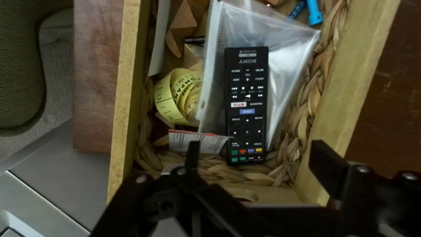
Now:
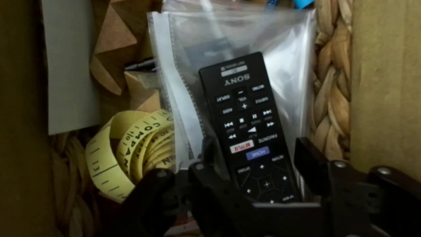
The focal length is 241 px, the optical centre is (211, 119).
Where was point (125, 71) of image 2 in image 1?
[185, 43]
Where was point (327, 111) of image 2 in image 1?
[308, 98]
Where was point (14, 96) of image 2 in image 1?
[140, 55]
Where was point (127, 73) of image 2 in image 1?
[186, 45]
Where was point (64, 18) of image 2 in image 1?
[162, 10]
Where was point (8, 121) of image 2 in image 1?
[137, 67]
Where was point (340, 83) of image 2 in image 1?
[319, 82]
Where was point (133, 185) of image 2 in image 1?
[180, 114]
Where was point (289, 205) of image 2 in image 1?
on the gripper
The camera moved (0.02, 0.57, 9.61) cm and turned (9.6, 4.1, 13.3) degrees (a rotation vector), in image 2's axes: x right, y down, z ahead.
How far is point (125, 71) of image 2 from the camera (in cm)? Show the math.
In image 1: (185, 43)
Lens distortion: small
Without the rotation = (185, 43) rotated by (-9.6, -4.1, -13.3) degrees = (157, 94)
Disparity in x = 157 - 125 = 32 px
Pixels from centre = 157 - 211 = -54 px
Depth = (focal length · move right - pixels from centre · move ahead) / disparity = (241 · 0.02 - (-54) · 9.61) / 32 = (4.82 - (-518.94)) / 32 = 523.76 / 32 = 16.4 cm
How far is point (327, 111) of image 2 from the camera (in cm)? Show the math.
In image 1: (308, 98)
Lens distortion: small
Without the rotation = (308, 98) rotated by (-9.6, -4.1, -13.3) degrees = (285, 119)
Disparity in x = 285 - 327 = -42 px
Pixels from centre = 285 - 211 = 74 px
Depth = (focal length · move right - pixels from centre · move ahead) / disparity = (241 · 0.02 - 74 · 9.61) / (-42) = (4.82 - 711.14) / (-42) = -706.32 / (-42) = 16.8 cm
